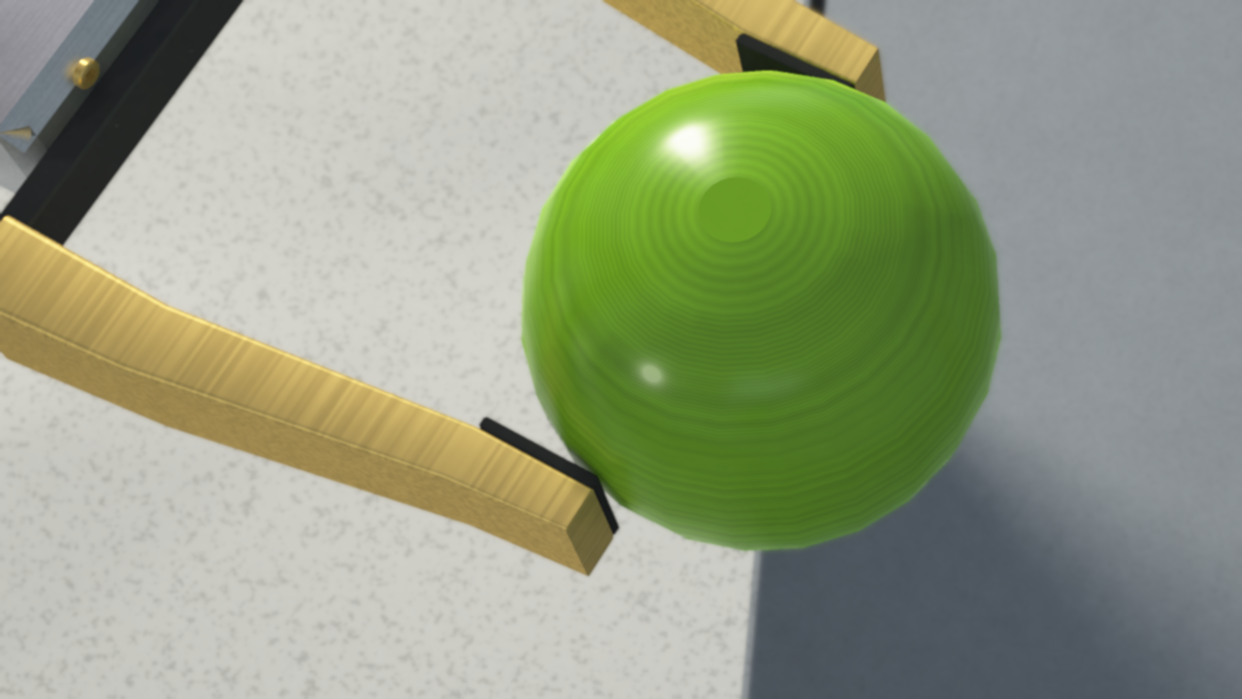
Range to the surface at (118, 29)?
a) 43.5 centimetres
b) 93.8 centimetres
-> a
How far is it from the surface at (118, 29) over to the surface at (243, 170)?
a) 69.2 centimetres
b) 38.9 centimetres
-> b
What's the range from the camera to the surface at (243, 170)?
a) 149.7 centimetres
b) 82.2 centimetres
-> b
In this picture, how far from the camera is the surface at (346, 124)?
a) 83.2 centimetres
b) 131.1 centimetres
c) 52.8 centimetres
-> a
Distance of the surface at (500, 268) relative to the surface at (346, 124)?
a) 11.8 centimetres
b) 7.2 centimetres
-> b
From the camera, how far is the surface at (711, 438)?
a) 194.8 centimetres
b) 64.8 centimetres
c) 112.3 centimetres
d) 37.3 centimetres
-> d
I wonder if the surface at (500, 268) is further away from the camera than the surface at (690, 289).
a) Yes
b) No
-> a
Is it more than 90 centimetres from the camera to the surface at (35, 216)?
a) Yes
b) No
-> b
